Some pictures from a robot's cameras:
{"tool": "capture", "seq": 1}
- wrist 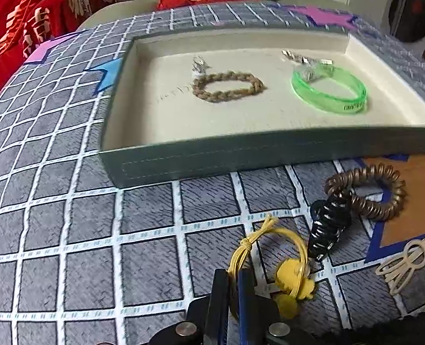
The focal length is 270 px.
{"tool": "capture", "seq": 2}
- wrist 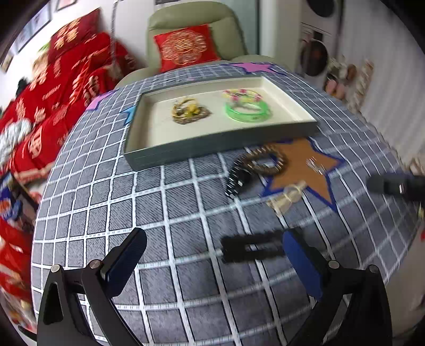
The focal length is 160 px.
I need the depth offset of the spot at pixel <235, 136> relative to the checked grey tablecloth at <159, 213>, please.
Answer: 28 mm.
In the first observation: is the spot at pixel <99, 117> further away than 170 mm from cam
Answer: Yes.
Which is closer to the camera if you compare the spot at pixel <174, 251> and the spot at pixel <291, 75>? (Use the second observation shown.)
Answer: The spot at pixel <174, 251>.
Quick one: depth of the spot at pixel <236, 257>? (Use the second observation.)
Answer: 137 mm.
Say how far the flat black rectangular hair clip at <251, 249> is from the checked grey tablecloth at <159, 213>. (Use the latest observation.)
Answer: 103 mm.
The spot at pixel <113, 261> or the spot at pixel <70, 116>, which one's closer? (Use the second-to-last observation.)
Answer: The spot at pixel <113, 261>.
